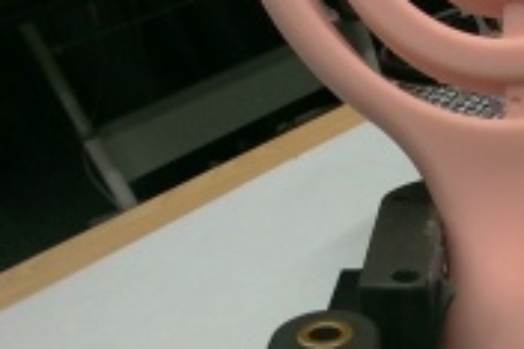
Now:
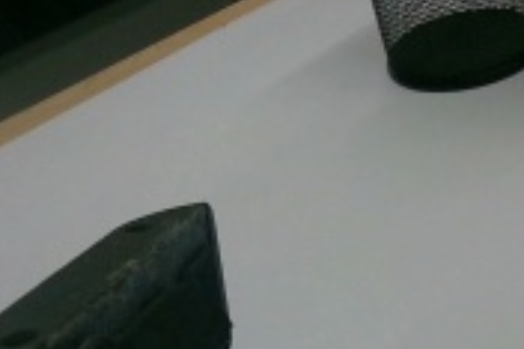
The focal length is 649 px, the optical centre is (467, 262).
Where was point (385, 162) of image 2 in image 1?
out of view
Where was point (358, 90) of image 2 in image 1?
hidden
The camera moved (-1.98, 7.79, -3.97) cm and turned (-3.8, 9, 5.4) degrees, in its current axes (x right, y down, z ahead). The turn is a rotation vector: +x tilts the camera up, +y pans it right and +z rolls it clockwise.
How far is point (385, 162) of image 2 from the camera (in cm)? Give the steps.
Match in image 1: out of view, so can't triangulate
Depth by eye ≈ 27.9 cm
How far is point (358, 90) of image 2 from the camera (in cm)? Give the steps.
Match in image 1: hidden, so can't triangulate
Depth by eye ≈ 33.6 cm
